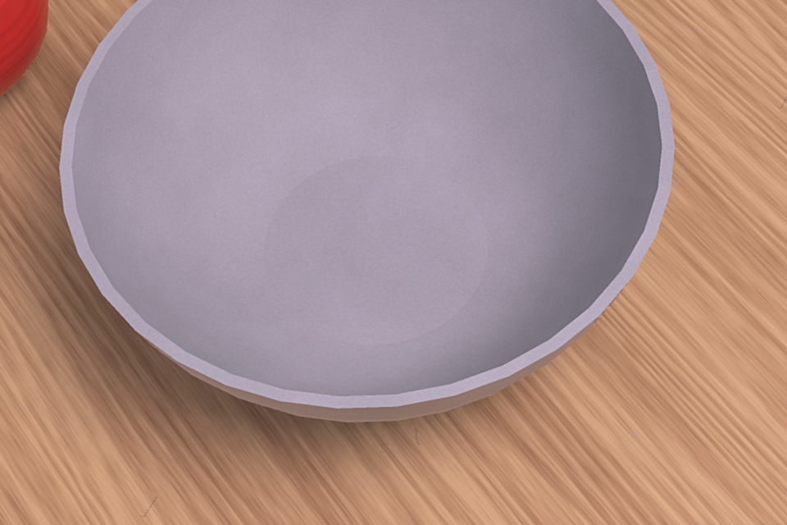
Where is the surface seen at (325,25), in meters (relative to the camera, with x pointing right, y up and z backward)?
(-0.019, 0.065, -0.480)

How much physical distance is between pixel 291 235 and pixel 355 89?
47 millimetres

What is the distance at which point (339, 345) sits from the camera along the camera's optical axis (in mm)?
451

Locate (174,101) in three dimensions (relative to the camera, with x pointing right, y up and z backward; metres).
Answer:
(-0.058, 0.043, -0.465)

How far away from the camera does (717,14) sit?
510mm

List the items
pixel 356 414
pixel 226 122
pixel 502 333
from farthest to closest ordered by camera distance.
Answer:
1. pixel 226 122
2. pixel 502 333
3. pixel 356 414

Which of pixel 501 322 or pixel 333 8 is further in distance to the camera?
pixel 333 8

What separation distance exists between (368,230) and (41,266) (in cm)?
8.9

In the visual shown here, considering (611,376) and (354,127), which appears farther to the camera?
(354,127)

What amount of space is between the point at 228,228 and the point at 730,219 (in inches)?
5.33

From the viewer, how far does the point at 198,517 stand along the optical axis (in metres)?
0.431

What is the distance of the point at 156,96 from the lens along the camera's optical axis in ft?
1.510

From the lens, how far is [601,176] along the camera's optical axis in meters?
0.450

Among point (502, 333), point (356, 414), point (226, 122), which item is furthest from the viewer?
point (226, 122)

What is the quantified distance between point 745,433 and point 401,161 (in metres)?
0.120

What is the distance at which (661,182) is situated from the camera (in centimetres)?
41.4

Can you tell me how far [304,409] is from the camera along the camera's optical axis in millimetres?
392

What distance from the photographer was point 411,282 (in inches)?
18.13

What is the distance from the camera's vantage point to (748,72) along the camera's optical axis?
0.498 m

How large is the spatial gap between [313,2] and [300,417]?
115 millimetres

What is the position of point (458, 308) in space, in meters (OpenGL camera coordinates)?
(0.017, -0.012, -0.456)

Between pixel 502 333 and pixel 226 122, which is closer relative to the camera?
pixel 502 333

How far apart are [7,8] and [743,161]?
0.204 metres
